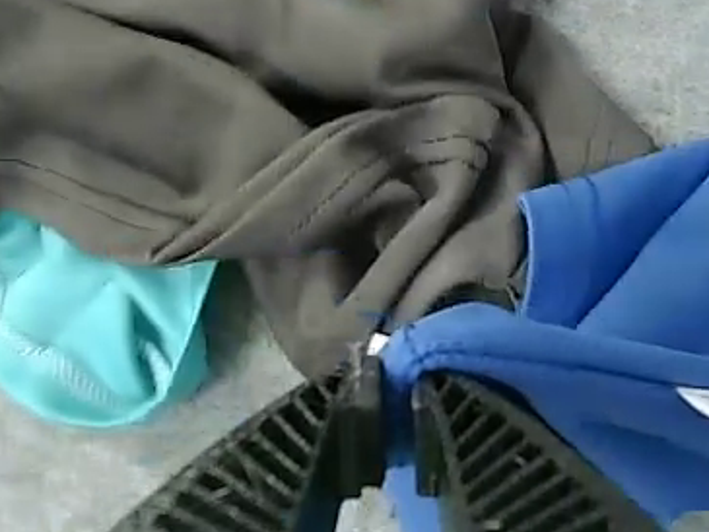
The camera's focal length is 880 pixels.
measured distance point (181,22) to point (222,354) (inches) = 4
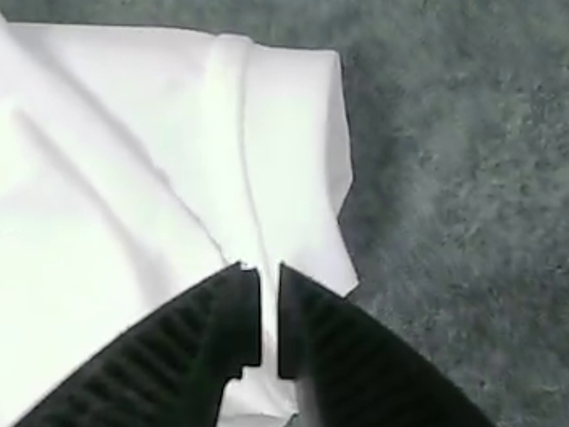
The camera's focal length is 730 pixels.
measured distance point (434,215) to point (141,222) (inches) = 3
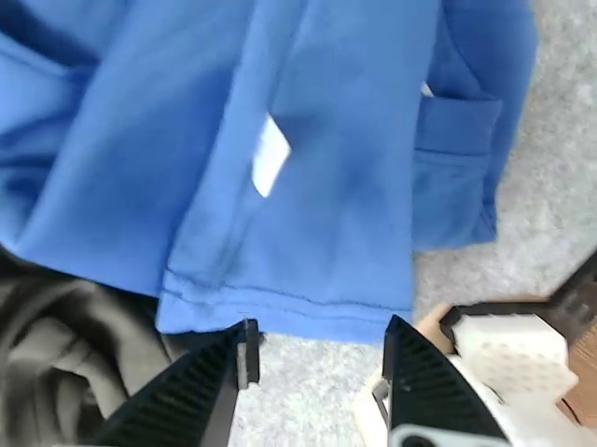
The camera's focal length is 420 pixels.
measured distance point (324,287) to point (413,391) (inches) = 3
